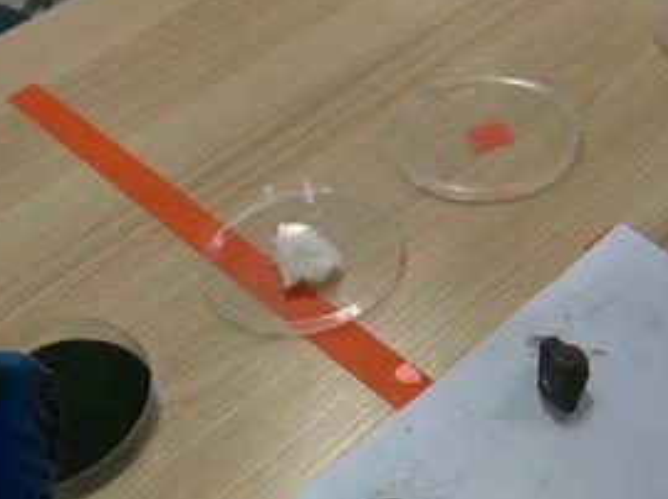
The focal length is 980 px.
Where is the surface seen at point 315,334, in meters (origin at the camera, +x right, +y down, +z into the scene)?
(-0.008, 0.036, 0.408)

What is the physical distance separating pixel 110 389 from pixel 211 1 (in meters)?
0.299

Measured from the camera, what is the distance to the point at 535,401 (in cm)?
36.8

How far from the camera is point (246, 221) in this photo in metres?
0.466

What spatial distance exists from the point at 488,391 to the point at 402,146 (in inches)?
6.23

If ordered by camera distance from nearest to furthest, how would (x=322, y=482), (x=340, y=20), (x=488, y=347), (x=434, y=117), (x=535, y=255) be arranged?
1. (x=322, y=482)
2. (x=488, y=347)
3. (x=535, y=255)
4. (x=434, y=117)
5. (x=340, y=20)

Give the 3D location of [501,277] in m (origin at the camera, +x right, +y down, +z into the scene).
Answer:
(0.072, 0.013, 0.418)

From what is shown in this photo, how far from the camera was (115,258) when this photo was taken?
1.505 ft

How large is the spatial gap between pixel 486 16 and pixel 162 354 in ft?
0.920

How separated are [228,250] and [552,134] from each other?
16.6cm

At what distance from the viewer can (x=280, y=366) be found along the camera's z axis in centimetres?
39.8

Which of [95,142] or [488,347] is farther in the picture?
[95,142]

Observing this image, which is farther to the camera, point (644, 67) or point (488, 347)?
point (644, 67)

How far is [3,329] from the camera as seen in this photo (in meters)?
0.435

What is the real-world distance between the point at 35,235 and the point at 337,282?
0.154 meters

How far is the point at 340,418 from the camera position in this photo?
375 millimetres

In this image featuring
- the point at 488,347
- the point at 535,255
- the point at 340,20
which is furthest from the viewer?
the point at 340,20

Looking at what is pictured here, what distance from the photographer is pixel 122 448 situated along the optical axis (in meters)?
0.372

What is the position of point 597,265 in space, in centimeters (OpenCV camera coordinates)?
(11.1, 0.7, 41.2)

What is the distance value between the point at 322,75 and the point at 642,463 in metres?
0.288

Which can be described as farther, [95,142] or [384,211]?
[95,142]

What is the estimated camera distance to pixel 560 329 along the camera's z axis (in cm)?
39.1

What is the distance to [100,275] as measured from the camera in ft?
1.482
